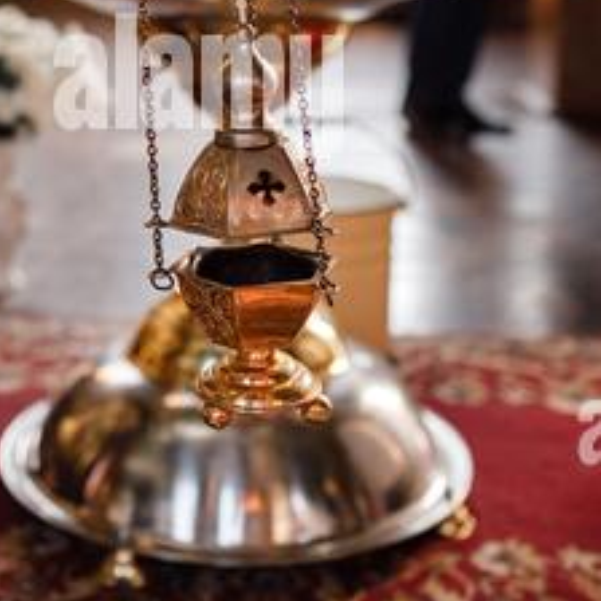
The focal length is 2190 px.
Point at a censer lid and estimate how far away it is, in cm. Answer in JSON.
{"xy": [245, 162], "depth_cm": 126.9}
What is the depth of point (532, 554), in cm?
172.2
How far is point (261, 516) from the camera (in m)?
1.667
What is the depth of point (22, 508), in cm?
179.6
